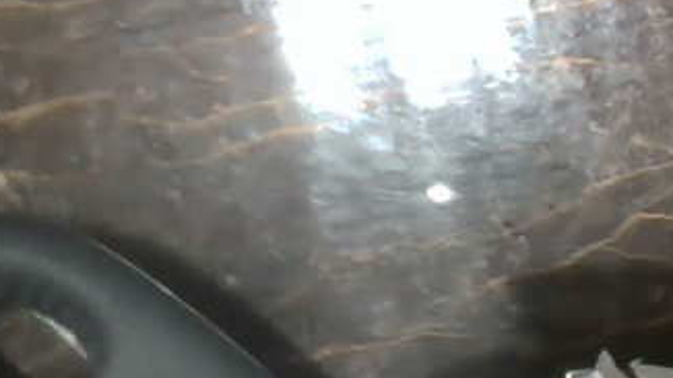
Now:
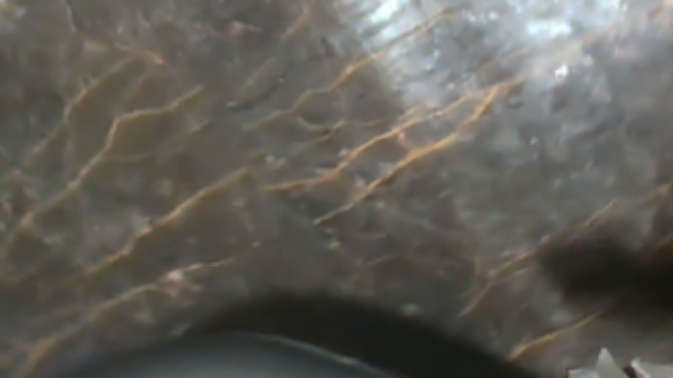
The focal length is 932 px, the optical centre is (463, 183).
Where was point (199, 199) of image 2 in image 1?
[52, 106]
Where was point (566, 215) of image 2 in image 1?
[412, 231]
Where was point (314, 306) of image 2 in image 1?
[134, 249]
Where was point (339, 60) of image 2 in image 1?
[243, 18]
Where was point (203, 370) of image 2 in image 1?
[15, 248]
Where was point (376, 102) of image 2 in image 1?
[266, 68]
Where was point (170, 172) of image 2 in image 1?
[32, 71]
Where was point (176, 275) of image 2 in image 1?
out of view
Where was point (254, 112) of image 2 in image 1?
[142, 40]
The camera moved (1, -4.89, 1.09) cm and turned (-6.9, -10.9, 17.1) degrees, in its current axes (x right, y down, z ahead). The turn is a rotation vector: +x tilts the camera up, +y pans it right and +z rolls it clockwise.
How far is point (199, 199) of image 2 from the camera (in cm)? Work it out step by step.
In image 1: (52, 106)
Lens distortion: small
Without the rotation = (52, 106) rotated by (6.9, 10.9, -17.1) degrees = (224, 94)
Shift in y = 94 - 199 = -105 px
Pixels from centre = 94 - 183 = -89 px
Depth = (focal length · move down - pixels from centre · move ahead) / shift = (932 · (-4.89) - (-89) · 1.09) / (-105) = (-4557.48 - (-97.01)) / (-105) = -4460.47 / (-105) = 42.5 cm
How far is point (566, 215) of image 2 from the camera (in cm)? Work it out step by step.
In image 1: (412, 231)
Lens distortion: small
Without the rotation = (412, 231) rotated by (6.9, 10.9, -17.1) degrees = (588, 106)
Shift in y = 106 - 215 = -109 px
Pixels from centre = 106 - 183 = -77 px
Depth = (focal length · move down - pixels from centre · move ahead) / shift = (932 · (-4.89) - (-77) · 1.09) / (-109) = (-4557.48 - (-83.93)) / (-109) = -4473.55 / (-109) = 41.0 cm
